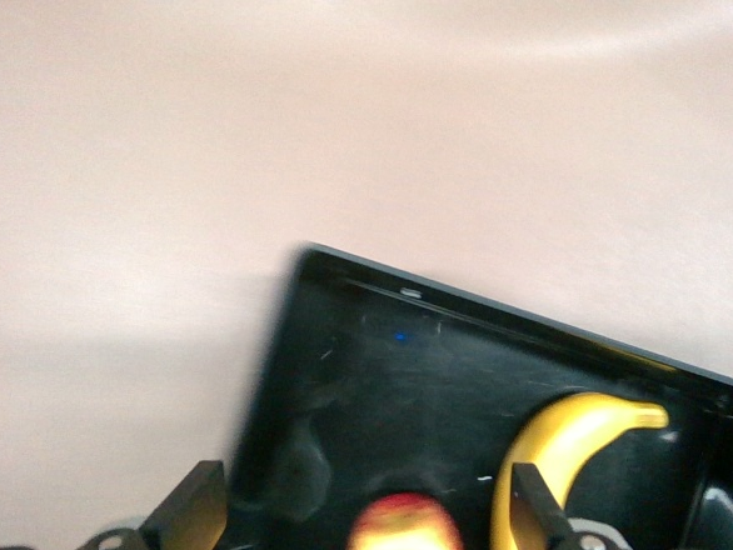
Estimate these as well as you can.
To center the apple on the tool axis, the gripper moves 0.5 in to the right and 3.7 in down.
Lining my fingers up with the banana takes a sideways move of 5.0 in to the right.
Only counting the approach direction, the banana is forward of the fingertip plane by 5.9 in.
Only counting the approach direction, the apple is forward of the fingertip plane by 4.6 in.
